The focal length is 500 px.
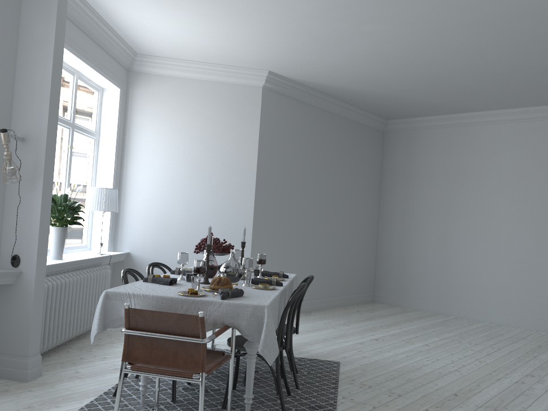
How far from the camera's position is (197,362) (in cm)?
271

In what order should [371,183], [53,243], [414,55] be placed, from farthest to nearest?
[371,183]
[414,55]
[53,243]

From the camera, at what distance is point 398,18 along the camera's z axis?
4.76 m

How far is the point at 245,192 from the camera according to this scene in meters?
6.71

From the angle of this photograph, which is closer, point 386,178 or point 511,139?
point 511,139

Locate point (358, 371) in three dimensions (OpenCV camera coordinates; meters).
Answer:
(0.79, 1.56, 4.69)

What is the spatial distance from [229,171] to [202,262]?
11.5 ft

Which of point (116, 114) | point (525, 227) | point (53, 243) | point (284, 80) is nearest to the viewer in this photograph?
point (53, 243)

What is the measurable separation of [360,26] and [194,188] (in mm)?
2923

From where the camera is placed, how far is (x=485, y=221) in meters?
8.05

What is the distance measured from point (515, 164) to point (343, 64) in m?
3.49

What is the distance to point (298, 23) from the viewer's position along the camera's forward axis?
504cm

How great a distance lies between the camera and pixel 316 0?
4.49 meters

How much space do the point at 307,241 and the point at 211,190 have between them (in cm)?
185

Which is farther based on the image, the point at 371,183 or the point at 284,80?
the point at 371,183

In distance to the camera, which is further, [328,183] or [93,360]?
[328,183]

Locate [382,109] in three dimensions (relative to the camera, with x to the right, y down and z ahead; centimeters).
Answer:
(182, -160, 841)

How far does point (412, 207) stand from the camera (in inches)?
350

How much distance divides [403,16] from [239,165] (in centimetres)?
289

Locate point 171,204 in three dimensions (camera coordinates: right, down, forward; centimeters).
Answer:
(-133, -2, 651)

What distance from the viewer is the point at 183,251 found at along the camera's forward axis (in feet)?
21.4

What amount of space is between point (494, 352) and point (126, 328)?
4.72 metres

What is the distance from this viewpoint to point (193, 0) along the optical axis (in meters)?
4.67
